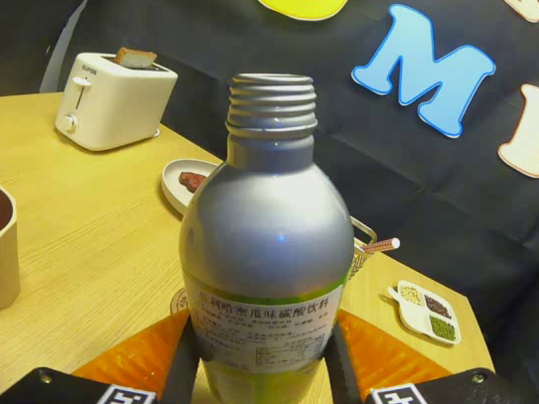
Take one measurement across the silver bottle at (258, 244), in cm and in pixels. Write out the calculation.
Real span ≈ 5.5 cm
Endpoints: (180, 256), (352, 230)
Apparent span = √((352 - 180)² + (256 - 230)²) = 174 px
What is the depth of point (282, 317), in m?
0.093
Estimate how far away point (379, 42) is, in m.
0.682
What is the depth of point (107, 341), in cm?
22.3
